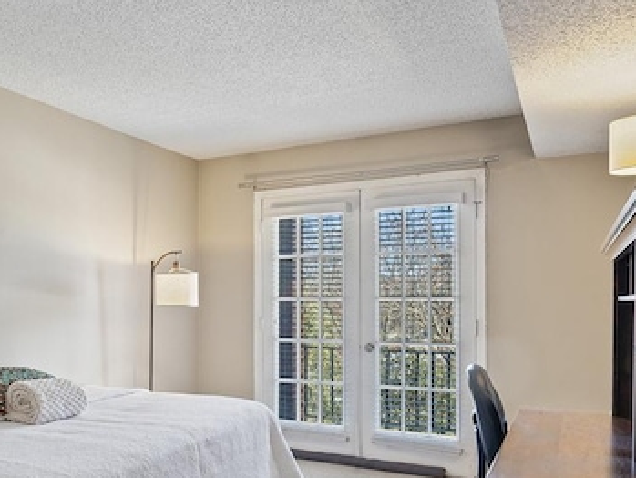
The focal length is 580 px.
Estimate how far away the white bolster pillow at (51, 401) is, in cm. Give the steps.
Edge pixels: (5, 406), (87, 398)
Physical span: about 40.3 cm
Span in the image = sqrt((87 - 5)^2 + (406 - 398)^2) = 82 px
Distance from the camera = focal length * physical span / span in the image = 580 * 40.3 / 82 = 285.0 cm
